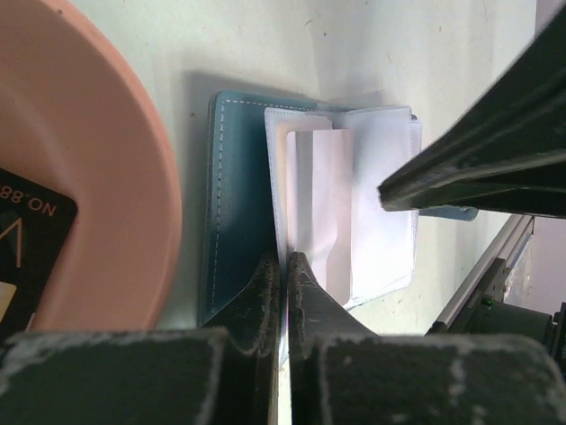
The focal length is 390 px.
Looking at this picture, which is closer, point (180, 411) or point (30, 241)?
point (180, 411)

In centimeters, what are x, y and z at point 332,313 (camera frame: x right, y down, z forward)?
(1.1, 2.3, 8.7)

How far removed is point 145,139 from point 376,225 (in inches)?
5.84

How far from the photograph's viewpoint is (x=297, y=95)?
0.522 feet

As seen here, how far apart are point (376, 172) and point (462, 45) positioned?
0.174m

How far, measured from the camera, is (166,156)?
0.069 meters

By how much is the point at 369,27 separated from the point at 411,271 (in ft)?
0.456

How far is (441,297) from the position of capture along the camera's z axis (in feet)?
1.059

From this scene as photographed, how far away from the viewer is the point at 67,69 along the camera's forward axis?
0.067 meters

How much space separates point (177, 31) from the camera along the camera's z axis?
0.380 ft

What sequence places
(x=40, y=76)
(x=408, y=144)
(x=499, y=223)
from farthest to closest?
(x=499, y=223) > (x=408, y=144) > (x=40, y=76)

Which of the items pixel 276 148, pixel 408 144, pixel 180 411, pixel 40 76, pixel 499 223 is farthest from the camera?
pixel 499 223

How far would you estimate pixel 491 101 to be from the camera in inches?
4.93

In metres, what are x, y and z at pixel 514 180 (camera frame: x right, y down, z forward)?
(0.084, -0.012, 0.138)

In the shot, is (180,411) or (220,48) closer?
(180,411)

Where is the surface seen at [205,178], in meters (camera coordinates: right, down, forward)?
(-0.026, -0.011, 0.130)

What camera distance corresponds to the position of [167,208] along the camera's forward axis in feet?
0.234

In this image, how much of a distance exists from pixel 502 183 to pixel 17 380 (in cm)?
15.1

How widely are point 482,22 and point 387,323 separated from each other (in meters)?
0.261

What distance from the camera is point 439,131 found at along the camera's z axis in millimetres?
275

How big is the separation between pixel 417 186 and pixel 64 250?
12.1 centimetres

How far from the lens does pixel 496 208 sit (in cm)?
15.7
